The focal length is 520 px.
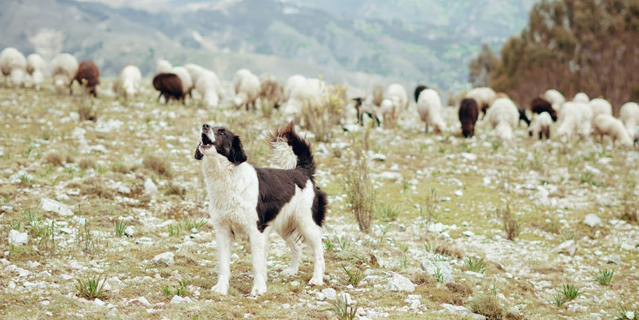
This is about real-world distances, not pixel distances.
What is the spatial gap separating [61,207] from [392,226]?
4708 millimetres

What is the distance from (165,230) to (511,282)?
433cm

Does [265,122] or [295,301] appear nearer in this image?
[295,301]

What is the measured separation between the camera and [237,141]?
181 inches

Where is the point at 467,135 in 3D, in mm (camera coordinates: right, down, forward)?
(4388, -735, 15312)

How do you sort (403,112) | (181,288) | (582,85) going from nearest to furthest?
(181,288), (403,112), (582,85)

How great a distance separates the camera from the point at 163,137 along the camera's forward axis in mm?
12305

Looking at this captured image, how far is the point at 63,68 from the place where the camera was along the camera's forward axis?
17609 mm

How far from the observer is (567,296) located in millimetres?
5484

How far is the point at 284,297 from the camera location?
15.1 feet

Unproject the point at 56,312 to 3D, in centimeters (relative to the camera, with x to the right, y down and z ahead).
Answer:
(-194, 112, 380)

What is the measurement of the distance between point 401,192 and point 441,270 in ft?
13.4

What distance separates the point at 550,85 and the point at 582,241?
31196mm

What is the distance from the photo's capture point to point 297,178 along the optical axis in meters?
5.15

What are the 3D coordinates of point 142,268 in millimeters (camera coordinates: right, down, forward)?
(-1773, 1080, 5164)

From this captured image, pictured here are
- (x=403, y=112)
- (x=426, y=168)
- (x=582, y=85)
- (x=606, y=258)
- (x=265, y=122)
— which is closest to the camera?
(x=606, y=258)

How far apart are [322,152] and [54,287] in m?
8.08

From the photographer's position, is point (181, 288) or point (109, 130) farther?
point (109, 130)

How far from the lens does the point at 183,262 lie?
548cm

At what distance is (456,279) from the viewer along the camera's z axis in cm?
570

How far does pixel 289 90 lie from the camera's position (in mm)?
18141

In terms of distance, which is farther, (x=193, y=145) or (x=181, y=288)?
(x=193, y=145)

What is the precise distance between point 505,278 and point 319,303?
9.20 feet
